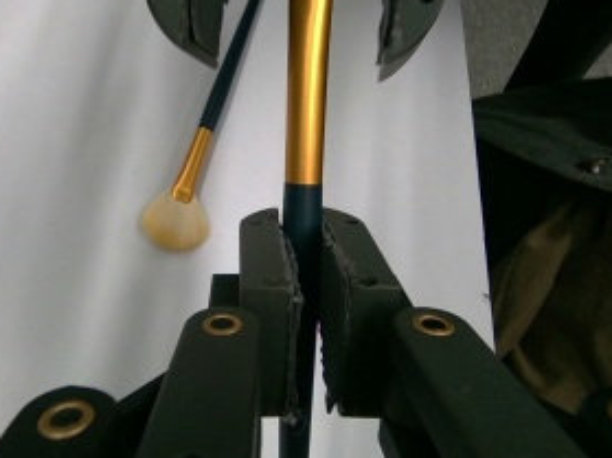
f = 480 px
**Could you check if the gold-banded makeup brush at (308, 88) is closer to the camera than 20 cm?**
yes

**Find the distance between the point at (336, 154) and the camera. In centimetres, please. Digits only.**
21.9

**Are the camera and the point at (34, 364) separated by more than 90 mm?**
yes

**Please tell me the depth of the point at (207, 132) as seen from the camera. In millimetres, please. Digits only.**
203

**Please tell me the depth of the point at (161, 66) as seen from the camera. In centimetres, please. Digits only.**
21.8

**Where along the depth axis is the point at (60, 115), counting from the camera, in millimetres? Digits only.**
200

